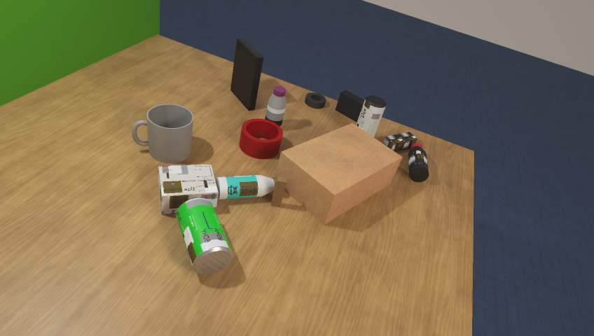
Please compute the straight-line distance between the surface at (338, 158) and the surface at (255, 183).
185mm.
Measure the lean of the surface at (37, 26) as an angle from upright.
0°.
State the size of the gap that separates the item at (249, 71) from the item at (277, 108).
62mm.
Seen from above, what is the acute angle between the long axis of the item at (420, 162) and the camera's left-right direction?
79°.
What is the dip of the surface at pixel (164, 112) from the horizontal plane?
89°.
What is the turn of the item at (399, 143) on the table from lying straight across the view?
31°.
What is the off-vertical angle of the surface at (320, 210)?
0°.
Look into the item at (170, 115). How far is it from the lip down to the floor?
85mm.
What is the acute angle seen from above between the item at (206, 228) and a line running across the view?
65°.
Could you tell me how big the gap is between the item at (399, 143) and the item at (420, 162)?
13mm.
